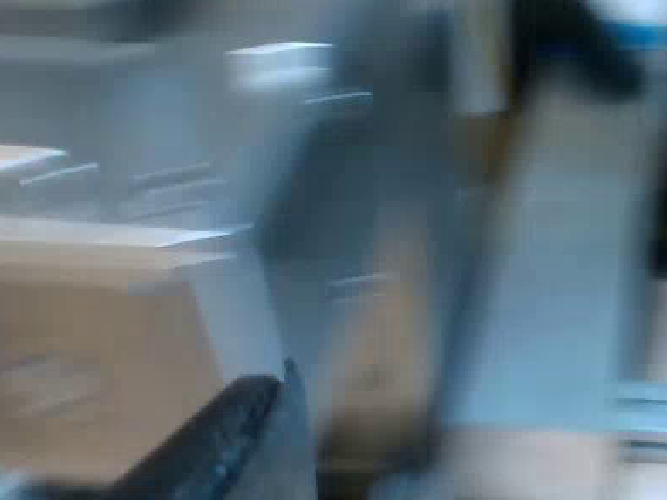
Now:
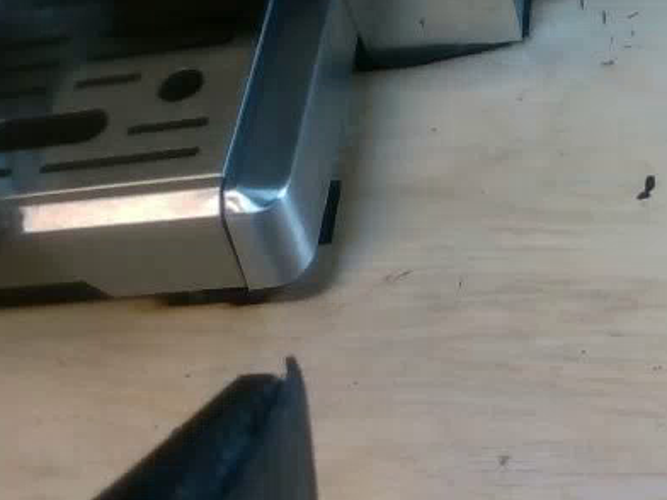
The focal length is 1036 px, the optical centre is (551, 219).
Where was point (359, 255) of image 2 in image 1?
out of view
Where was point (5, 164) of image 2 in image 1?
out of view
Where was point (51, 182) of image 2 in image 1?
out of view
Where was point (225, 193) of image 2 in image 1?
out of view
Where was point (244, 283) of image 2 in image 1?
out of view
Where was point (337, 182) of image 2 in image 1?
out of view
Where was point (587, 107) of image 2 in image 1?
out of view
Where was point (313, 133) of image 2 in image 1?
out of view
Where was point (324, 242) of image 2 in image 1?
out of view
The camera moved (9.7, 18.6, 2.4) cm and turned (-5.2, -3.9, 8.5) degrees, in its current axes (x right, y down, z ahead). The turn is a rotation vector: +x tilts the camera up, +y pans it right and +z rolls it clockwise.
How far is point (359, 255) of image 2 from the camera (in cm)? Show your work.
Match in image 1: out of view, so can't triangulate
Depth by eye ≈ 44.9 cm
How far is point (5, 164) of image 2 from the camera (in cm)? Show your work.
Match in image 1: out of view, so can't triangulate
Depth by eye ≈ 43.5 cm
